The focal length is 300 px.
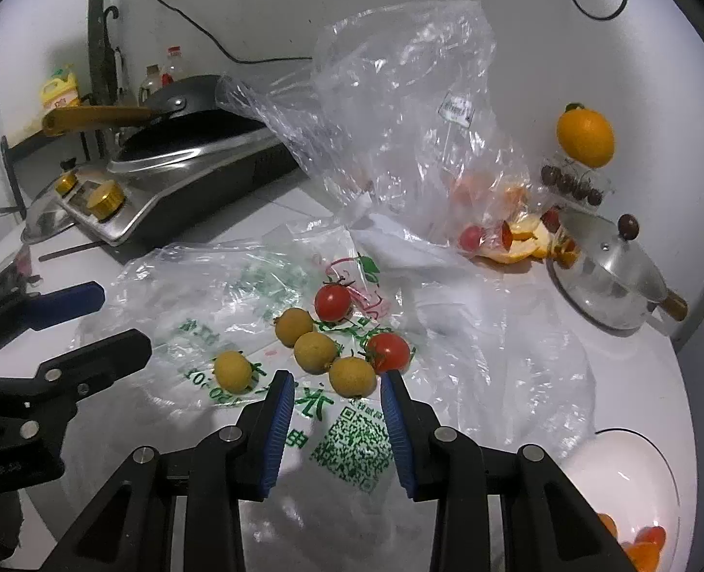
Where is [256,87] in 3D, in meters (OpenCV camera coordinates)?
(-0.133, -0.290, 0.346)

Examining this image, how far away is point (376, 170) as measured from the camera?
26.9 centimetres

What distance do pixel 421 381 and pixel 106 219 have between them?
0.306 meters

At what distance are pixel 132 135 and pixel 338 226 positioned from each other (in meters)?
0.419

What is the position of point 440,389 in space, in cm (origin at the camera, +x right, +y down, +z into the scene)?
(5.8, 6.6, 17.9)

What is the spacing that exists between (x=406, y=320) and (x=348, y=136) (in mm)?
192

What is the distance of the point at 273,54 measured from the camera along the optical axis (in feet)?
1.550

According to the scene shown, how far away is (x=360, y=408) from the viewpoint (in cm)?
17.3

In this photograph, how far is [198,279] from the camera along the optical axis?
221 millimetres

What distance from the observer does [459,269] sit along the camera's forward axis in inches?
8.63

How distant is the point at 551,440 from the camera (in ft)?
0.373

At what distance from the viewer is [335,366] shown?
17.4 centimetres

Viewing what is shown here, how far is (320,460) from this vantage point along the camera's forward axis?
14.6cm

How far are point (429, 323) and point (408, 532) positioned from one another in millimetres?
137

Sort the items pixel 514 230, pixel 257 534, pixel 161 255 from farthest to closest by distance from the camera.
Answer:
pixel 514 230, pixel 161 255, pixel 257 534

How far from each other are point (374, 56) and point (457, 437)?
27.8 centimetres

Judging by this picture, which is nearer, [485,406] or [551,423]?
[551,423]

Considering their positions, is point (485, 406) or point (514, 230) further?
point (514, 230)

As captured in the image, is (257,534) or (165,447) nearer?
(257,534)

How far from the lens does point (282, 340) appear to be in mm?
197

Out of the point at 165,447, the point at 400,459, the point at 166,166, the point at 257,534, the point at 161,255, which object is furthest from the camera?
the point at 166,166

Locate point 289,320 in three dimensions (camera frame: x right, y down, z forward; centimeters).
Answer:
(-4.2, 2.3, 19.4)

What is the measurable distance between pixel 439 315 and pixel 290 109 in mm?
314
